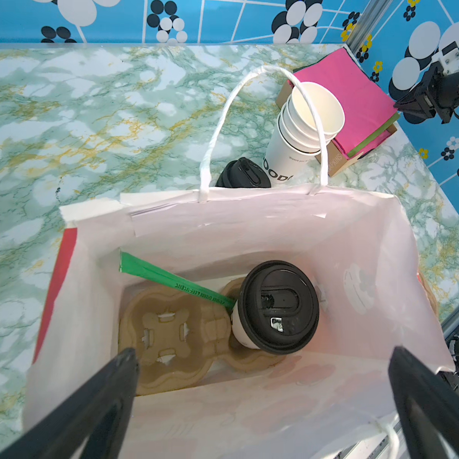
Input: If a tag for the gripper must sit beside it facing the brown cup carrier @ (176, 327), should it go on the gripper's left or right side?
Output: Left.
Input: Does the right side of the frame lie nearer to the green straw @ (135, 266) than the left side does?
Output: No.
